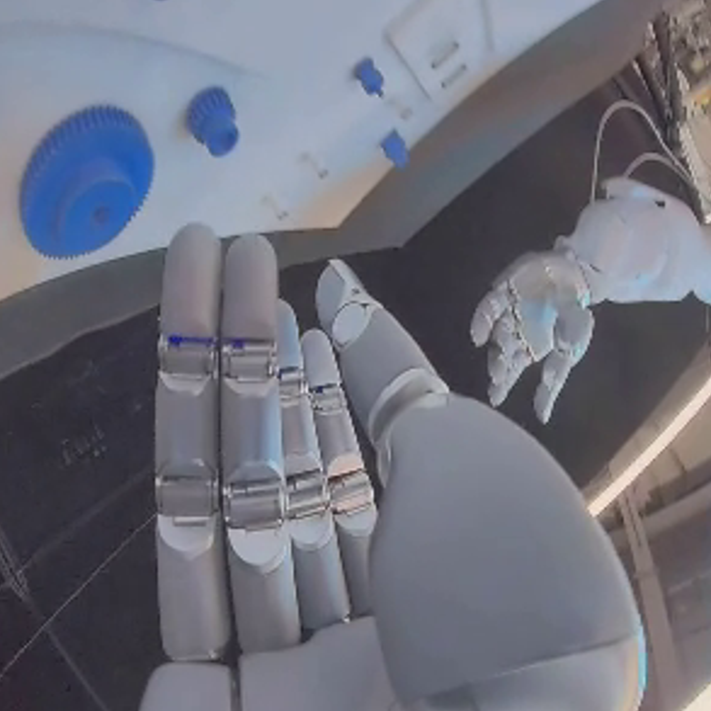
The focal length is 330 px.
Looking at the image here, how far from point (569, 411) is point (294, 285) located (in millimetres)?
1011

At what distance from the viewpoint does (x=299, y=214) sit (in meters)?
0.315

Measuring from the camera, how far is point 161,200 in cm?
16.6

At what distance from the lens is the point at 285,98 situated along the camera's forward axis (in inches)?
6.71

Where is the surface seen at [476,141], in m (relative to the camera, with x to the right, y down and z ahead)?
(0.175, -0.271, 0.452)

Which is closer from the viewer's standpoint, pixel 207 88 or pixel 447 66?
pixel 207 88

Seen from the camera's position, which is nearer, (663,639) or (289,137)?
(289,137)

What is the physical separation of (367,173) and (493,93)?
170 millimetres

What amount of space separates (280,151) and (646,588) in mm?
2967

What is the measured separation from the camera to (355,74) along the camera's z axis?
0.614 feet

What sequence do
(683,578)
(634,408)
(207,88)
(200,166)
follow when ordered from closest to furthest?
(207,88) < (200,166) < (634,408) < (683,578)

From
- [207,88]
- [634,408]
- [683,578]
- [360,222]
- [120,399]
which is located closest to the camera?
[207,88]

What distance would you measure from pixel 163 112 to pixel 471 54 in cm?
22.4

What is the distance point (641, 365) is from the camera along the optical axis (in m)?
1.015

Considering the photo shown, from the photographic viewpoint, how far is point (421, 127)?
312 millimetres

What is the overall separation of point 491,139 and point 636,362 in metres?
1.098

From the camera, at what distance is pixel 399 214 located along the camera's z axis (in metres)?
0.566

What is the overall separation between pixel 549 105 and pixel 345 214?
1.342 feet

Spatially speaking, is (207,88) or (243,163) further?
(243,163)

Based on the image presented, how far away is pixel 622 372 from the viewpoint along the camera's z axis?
3.342 feet

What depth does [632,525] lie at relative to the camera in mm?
1981

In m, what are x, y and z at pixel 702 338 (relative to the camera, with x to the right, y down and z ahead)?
(1.640, -0.147, 1.007)

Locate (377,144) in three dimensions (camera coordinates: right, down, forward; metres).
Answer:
(0.016, -0.159, 0.290)
